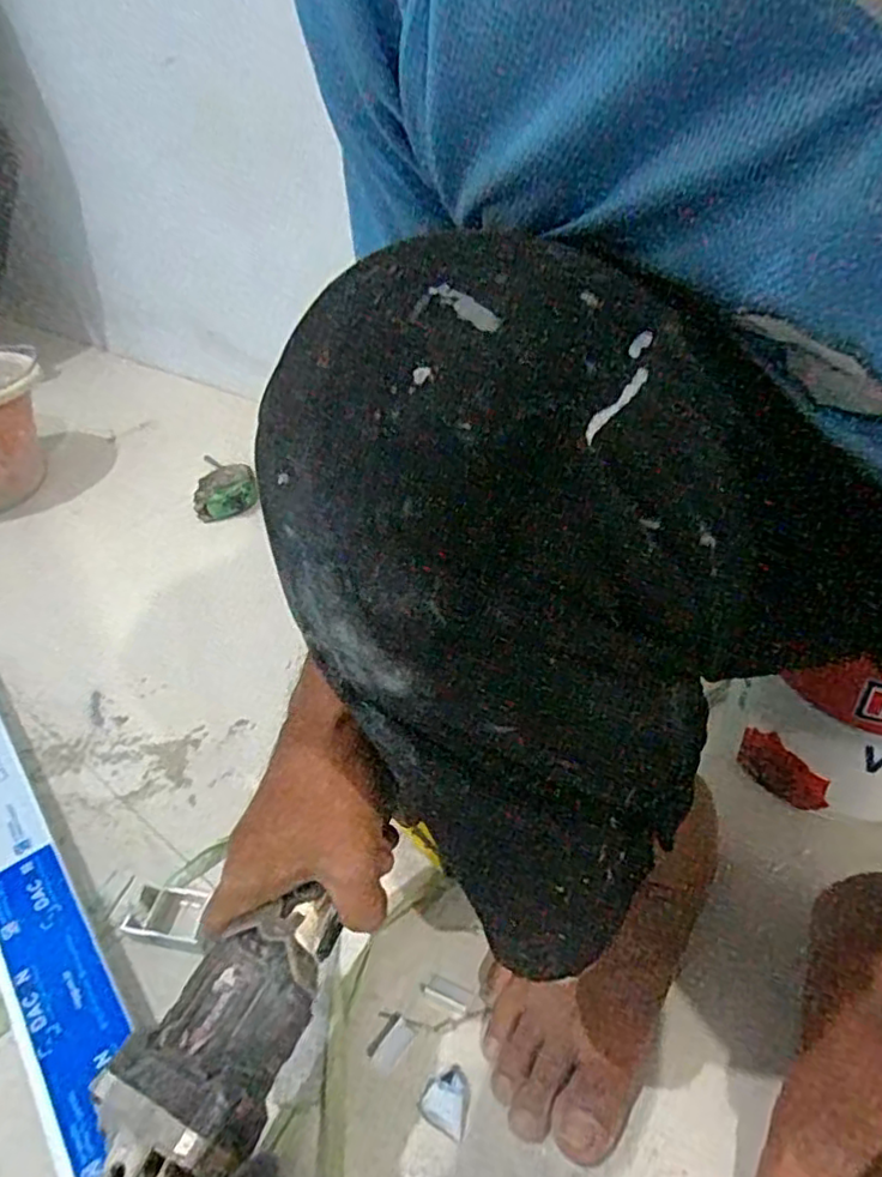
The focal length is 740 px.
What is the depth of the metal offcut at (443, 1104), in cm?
44.8
